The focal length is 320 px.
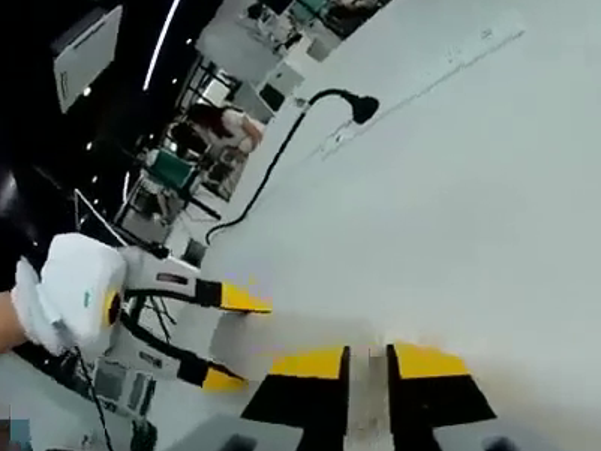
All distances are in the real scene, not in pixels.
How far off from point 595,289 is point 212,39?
6.45 meters

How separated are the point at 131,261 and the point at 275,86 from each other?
149.33 inches

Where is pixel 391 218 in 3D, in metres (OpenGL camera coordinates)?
(0.067, 0.005, -0.226)

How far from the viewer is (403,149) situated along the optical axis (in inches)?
10.17

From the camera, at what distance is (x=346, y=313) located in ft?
0.70

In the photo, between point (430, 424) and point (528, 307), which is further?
point (528, 307)

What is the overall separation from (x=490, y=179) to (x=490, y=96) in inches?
3.23

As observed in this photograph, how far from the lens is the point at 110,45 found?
2.70 metres

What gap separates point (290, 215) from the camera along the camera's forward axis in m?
0.40

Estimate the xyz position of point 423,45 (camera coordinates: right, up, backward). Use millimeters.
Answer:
(152, 236, -343)

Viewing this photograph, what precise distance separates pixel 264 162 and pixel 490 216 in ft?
2.01

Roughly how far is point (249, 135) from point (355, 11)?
2.81 m

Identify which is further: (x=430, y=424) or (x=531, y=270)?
(x=531, y=270)

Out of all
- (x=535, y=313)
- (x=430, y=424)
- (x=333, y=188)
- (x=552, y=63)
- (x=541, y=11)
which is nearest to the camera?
(x=430, y=424)

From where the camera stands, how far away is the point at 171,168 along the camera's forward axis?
1.82m

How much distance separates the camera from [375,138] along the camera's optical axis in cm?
31.6

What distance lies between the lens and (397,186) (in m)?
0.24

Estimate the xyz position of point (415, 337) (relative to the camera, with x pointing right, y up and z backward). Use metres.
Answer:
(0.059, -0.061, -0.154)

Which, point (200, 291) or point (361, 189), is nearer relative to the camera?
point (200, 291)

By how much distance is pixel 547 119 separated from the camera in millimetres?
139

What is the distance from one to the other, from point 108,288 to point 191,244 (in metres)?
1.98

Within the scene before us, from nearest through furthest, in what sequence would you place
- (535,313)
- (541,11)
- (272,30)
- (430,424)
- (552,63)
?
(430,424) → (535,313) → (552,63) → (541,11) → (272,30)

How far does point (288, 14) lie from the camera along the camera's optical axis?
3.72 metres
